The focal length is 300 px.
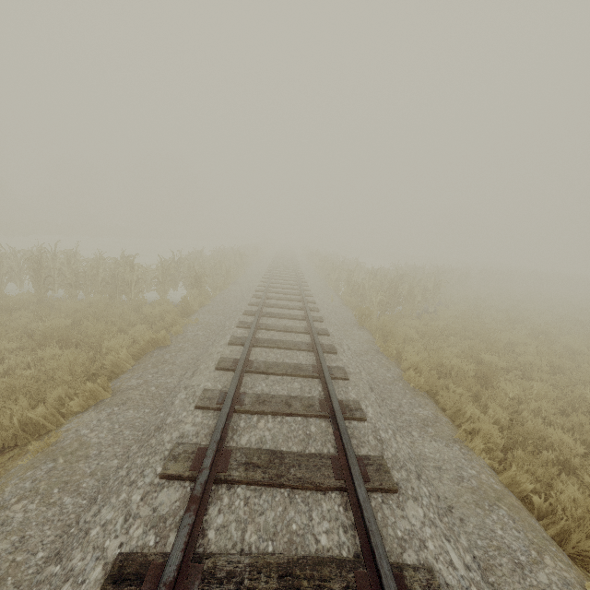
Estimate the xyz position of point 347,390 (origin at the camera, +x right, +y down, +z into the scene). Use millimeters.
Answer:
(917, 1679, 5191)

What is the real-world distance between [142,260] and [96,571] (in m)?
28.4

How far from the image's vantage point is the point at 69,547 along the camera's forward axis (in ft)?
7.91

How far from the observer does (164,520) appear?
2605 millimetres

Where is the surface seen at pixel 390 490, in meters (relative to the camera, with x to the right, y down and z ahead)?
(1.01, 2.08, 3.14)

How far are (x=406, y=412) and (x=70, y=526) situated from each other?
452 centimetres

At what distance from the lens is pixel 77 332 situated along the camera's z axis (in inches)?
306

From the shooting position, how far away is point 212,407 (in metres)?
4.20

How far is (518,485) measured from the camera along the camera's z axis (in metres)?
3.91

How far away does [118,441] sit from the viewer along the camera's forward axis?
3.67m

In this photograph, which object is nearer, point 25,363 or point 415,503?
point 415,503

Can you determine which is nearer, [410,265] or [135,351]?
[135,351]

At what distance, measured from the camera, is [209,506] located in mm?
2781

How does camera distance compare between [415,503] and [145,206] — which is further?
[145,206]

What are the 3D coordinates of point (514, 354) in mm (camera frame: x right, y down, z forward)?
(6708, 1814, 9000)

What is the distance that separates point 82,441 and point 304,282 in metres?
13.3

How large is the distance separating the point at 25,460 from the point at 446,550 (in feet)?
15.0

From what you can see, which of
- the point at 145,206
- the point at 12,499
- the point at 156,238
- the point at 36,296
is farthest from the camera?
the point at 145,206

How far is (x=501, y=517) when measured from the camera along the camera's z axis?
125 inches

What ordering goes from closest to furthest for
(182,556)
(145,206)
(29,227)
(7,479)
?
(182,556), (7,479), (29,227), (145,206)

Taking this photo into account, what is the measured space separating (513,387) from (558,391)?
5.01 ft
